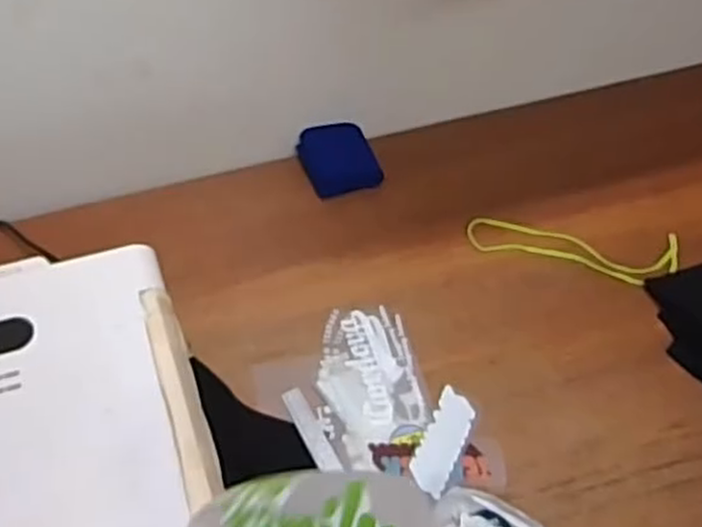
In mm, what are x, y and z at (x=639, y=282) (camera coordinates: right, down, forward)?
(414, 27, 1103)

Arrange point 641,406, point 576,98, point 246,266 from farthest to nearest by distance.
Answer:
point 576,98, point 246,266, point 641,406

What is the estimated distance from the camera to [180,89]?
109.8cm

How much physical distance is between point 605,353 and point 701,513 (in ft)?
0.735

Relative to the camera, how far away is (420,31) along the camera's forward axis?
46.58 inches

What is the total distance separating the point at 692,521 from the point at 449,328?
36.6 cm

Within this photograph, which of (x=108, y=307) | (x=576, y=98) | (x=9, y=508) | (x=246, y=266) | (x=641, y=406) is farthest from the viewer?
(x=576, y=98)

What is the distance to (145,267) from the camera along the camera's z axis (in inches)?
33.26

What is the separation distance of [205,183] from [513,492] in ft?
2.132

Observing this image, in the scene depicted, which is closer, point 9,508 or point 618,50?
point 9,508

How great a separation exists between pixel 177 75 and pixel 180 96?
0.112ft

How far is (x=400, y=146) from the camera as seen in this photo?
1.242 m

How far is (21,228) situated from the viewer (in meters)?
1.093

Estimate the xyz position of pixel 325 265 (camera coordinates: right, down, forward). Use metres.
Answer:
(-0.038, 0.004, 1.095)

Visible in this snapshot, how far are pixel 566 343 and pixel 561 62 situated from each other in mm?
522

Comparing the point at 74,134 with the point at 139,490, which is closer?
the point at 139,490

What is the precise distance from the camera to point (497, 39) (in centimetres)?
123.1

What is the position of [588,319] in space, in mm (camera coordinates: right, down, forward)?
(329, 78, 1061)

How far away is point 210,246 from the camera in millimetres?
1110

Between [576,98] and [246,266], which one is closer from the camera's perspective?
[246,266]

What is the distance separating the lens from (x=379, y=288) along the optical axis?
1.071 metres

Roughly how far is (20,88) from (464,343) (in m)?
0.694

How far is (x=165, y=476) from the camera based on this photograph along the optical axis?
0.707m
